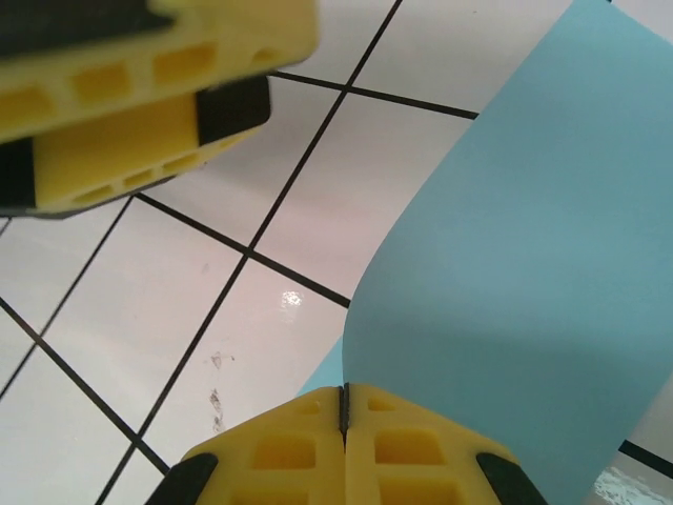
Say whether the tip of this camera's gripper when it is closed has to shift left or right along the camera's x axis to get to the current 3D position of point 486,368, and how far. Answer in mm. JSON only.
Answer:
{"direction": "right", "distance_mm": 52}

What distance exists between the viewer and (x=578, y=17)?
0.601ft

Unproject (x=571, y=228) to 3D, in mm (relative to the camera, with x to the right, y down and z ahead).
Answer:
(88, -10, 154)

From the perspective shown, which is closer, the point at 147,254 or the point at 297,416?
the point at 297,416

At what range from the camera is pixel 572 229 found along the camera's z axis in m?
0.153

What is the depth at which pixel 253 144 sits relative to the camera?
229 mm

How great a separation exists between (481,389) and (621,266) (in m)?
0.065

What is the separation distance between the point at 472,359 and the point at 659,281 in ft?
0.219

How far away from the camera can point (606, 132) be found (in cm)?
16.1

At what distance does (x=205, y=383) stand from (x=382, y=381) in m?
0.082

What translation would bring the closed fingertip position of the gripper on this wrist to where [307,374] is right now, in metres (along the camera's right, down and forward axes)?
(-0.014, 0.014, 0.078)

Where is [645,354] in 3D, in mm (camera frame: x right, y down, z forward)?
(99, 31, 132)

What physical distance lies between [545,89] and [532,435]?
0.456ft

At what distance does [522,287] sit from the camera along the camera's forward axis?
0.502ft

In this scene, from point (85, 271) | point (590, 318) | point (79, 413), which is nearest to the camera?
point (590, 318)

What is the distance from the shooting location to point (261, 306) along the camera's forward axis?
191 millimetres

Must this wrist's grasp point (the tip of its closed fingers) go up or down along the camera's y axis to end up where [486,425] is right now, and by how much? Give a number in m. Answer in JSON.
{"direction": "down", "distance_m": 0.023}

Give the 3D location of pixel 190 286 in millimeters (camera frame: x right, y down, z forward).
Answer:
(-73, 15, 210)

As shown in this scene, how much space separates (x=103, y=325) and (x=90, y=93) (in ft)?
0.666

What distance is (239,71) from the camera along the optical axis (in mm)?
66

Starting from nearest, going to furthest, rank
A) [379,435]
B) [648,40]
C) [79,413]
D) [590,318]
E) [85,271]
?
[379,435] < [590,318] < [648,40] < [79,413] < [85,271]

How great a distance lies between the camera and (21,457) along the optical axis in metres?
0.211

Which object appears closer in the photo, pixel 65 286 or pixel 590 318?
pixel 590 318

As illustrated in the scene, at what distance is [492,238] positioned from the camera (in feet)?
0.536

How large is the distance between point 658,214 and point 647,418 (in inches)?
2.73

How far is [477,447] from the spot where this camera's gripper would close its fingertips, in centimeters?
3.6

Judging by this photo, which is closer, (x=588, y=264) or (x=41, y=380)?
(x=588, y=264)
